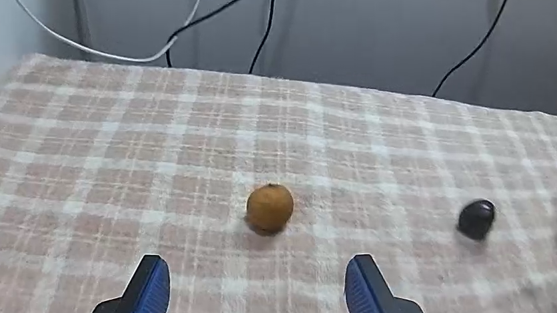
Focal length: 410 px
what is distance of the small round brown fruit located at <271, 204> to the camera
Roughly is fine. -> 22 cm
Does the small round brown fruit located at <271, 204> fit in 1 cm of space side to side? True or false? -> false
